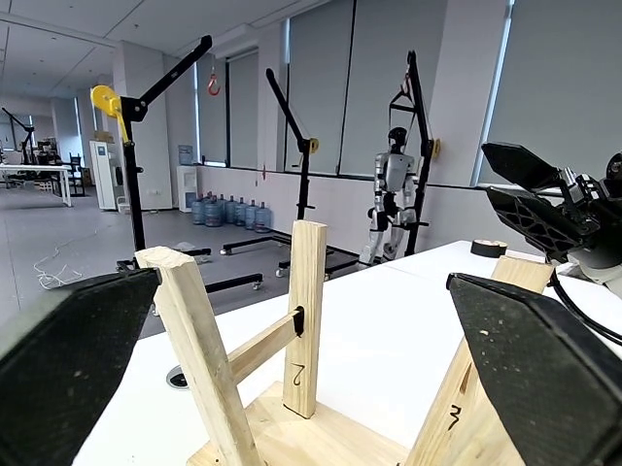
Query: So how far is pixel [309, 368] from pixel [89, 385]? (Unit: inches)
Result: 10.5 in.
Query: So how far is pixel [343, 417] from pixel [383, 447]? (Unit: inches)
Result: 2.1 in.
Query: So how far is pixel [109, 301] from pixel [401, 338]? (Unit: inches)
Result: 20.7 in.
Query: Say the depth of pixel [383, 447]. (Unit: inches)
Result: 12.0 in.
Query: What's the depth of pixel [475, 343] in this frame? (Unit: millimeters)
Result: 81 mm.
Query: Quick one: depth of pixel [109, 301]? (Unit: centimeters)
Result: 7.3 cm.
